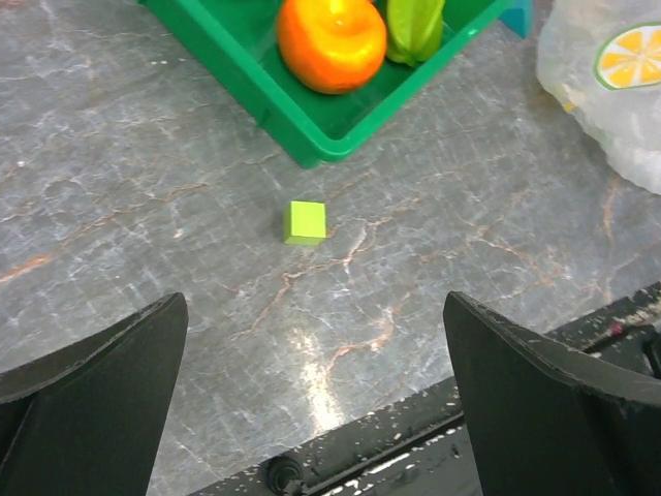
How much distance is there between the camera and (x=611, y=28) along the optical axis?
0.37 m

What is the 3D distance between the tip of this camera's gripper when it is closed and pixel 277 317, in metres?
0.17

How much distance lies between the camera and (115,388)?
96 mm

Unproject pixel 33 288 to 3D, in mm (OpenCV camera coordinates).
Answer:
(-181, 25, 266)

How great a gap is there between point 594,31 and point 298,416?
0.39 m

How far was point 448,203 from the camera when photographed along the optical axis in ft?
1.26

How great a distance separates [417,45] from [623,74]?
162mm

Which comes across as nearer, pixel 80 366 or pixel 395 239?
pixel 80 366

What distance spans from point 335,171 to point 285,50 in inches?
3.76

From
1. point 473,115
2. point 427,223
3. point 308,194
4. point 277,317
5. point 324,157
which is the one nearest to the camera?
point 324,157

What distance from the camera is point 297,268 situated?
326 mm

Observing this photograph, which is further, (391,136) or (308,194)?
(391,136)

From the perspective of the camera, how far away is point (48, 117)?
29.1 cm

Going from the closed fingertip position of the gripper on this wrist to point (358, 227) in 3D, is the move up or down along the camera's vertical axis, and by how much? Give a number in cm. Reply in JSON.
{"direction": "up", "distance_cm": 3.5}

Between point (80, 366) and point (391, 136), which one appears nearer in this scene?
point (80, 366)

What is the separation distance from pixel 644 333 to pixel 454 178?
0.776ft

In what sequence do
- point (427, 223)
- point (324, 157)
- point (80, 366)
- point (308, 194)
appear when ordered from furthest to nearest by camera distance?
point (427, 223) → point (308, 194) → point (324, 157) → point (80, 366)

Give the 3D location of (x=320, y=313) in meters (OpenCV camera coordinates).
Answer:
(-0.007, 0.047, 0.324)

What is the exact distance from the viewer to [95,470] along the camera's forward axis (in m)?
0.09

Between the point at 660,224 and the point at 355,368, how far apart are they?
37.3 cm

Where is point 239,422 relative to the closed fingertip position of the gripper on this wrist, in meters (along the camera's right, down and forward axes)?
(-0.054, 0.094, 0.139)

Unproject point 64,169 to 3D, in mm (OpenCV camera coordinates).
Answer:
(-174, -51, 287)

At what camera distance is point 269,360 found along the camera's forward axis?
30.4 cm

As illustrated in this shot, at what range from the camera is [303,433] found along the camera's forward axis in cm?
30.0

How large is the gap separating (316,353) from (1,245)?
0.21 m

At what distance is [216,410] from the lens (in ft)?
0.94

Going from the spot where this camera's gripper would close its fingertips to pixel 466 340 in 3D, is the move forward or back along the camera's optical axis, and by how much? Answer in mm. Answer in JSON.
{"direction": "back", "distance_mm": 19}
